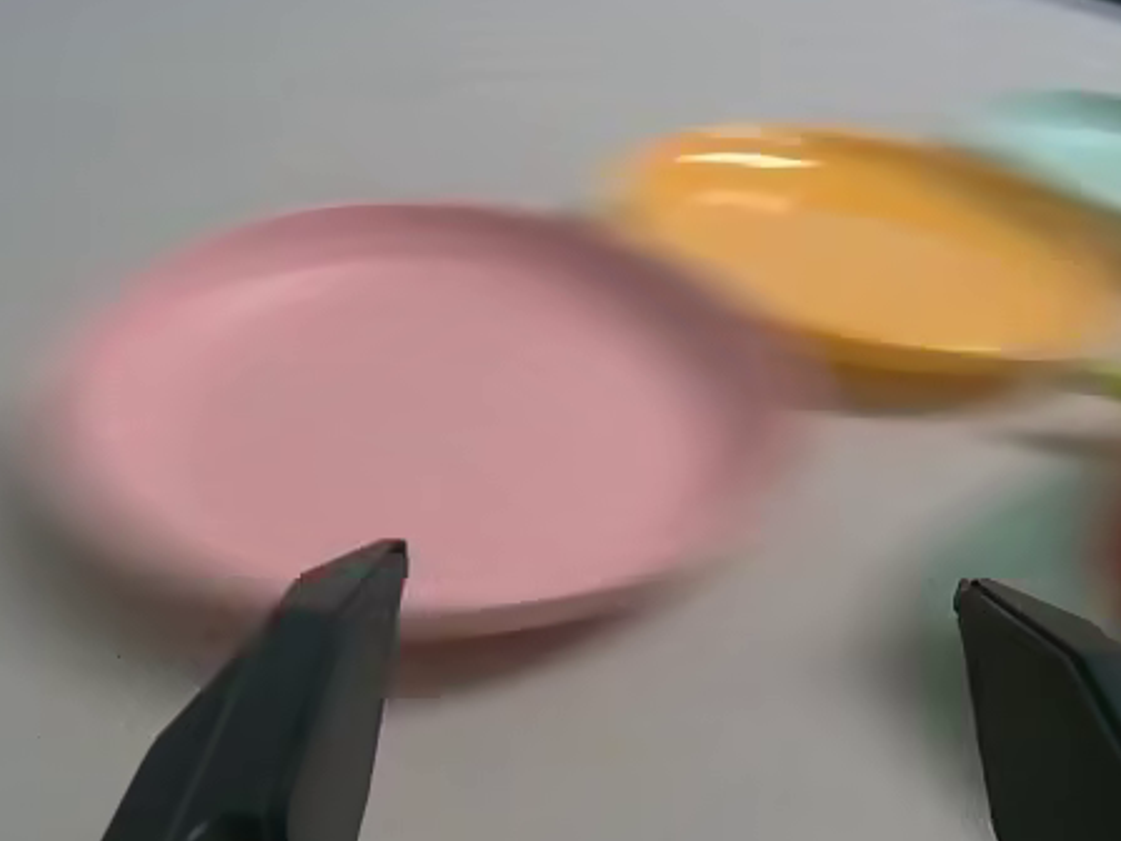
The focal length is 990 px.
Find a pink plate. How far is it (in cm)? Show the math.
Location: (496, 389)
Edges: (68, 357), (771, 474)
Size in pixels = √((771 − 68)² + (474 − 357)²) = 713 px
Physical size ≈ 19.1 cm
Distance from the camera = focal length × physical size ÷ size in pixels = 990 × 19.1 ÷ 713 = 26.5 cm
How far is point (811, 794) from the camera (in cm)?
19.5
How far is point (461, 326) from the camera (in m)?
0.30
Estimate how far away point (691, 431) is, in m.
0.27
